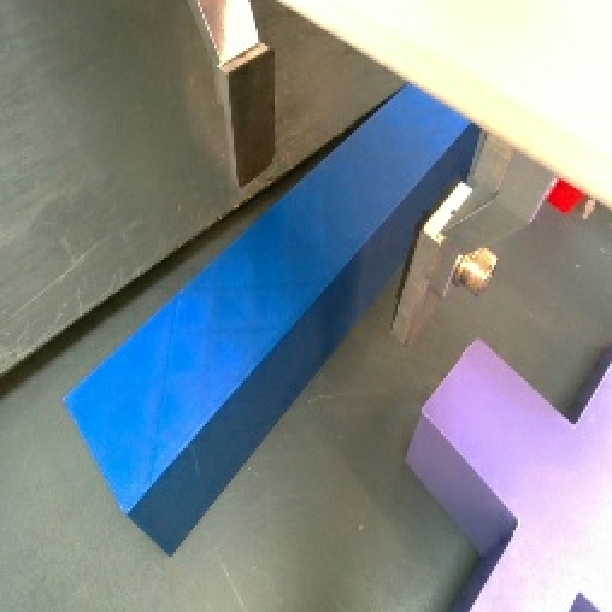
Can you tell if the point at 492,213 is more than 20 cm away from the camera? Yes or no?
no
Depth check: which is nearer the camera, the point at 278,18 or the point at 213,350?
the point at 213,350
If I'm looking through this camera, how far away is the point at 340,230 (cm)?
14.3 cm
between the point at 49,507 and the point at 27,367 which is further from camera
the point at 27,367
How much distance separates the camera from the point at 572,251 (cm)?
18.7 cm
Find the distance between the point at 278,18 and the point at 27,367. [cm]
17.7 cm
